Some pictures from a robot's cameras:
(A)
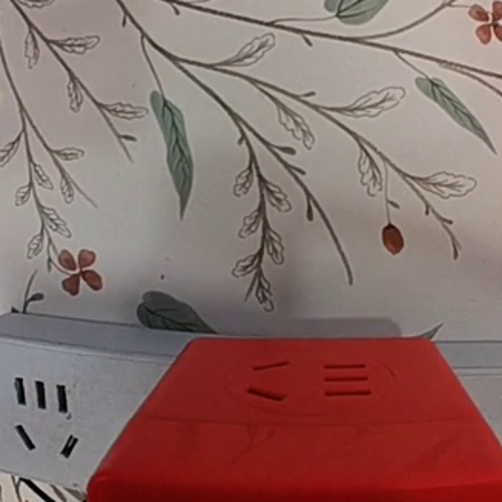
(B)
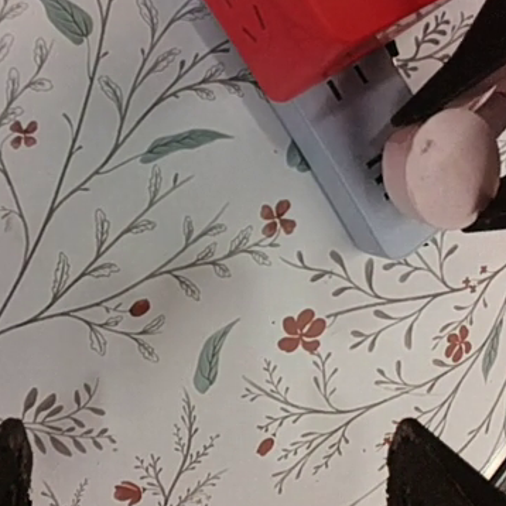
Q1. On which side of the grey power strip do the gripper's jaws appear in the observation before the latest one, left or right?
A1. right

